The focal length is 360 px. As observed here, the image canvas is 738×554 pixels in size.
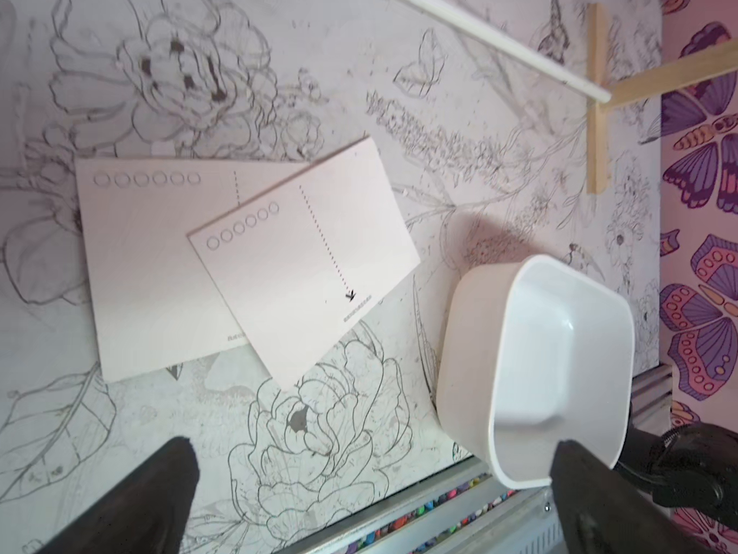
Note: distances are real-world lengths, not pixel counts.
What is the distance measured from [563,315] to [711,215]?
0.43m

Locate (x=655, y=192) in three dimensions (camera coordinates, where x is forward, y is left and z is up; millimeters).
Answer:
(598, -484, 135)

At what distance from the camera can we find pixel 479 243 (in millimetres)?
337

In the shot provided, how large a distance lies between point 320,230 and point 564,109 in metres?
0.36

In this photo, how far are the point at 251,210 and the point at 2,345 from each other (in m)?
0.12

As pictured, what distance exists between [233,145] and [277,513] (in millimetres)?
210

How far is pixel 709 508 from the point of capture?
37.1 centimetres

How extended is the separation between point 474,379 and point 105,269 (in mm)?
233

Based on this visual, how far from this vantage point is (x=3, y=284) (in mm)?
157

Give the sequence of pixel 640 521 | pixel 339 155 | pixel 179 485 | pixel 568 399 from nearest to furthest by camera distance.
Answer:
pixel 640 521 → pixel 179 485 → pixel 339 155 → pixel 568 399

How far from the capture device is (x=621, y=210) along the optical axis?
1.709 ft

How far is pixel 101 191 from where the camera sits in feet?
0.56

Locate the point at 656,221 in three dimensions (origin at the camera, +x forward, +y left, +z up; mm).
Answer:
(606, -489, 91)

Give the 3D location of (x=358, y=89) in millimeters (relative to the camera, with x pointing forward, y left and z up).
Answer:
(250, 7, 125)

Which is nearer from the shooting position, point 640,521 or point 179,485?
point 640,521

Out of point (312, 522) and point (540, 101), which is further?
point (540, 101)

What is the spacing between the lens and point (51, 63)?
159 millimetres

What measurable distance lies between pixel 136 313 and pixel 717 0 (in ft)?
3.03

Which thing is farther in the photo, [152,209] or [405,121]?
[405,121]

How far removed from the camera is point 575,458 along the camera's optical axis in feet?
0.29

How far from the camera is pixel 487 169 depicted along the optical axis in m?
0.34

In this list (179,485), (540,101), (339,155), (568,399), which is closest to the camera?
(179,485)

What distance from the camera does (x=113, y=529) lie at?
0.07 m
